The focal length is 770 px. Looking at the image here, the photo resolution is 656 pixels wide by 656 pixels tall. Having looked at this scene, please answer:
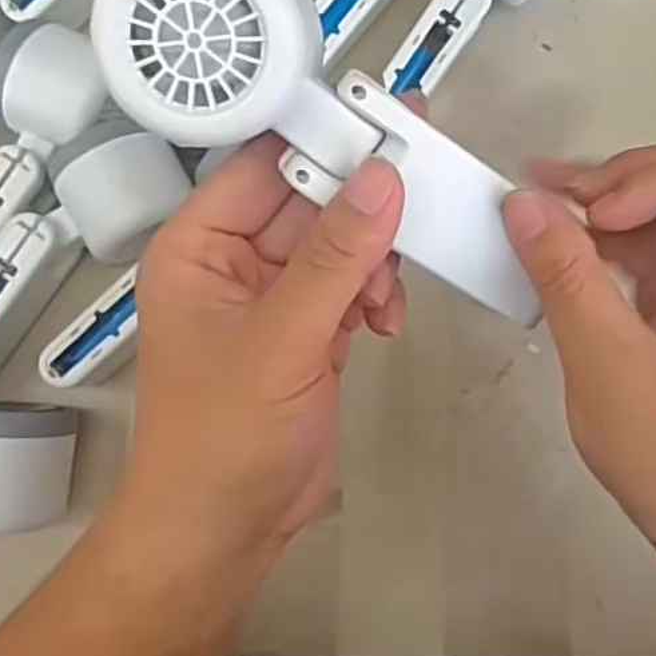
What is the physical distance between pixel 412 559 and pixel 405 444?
0.190ft

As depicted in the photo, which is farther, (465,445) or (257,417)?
(465,445)

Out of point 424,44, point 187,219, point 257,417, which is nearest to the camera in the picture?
point 257,417

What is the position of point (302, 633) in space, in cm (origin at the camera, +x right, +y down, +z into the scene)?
(-1.1, 15.4, 41.5)

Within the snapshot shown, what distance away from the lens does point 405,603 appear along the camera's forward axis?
411mm

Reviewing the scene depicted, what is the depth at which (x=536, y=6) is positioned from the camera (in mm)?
424

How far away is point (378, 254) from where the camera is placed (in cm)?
22.3

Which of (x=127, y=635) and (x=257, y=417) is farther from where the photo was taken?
(x=127, y=635)

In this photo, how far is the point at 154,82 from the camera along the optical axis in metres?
0.213

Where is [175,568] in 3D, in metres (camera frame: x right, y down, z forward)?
(-0.044, 0.071, 0.247)

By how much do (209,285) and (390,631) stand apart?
0.819 feet

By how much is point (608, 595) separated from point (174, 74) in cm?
34.5

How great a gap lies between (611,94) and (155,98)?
294 mm

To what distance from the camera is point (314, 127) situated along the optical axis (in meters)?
0.226

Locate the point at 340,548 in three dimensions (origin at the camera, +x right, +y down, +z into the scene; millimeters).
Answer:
(8, 112, 412)

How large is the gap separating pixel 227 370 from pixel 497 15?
31.0 cm

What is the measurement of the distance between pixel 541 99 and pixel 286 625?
1.028 ft

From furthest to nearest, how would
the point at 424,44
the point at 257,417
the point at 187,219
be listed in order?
the point at 424,44 > the point at 187,219 > the point at 257,417

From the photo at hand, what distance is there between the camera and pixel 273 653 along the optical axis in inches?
16.36

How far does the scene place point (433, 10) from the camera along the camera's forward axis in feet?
1.255

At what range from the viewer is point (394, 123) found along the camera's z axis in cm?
22.2

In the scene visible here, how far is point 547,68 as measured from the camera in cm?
42.0

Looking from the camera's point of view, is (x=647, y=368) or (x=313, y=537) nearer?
(x=647, y=368)
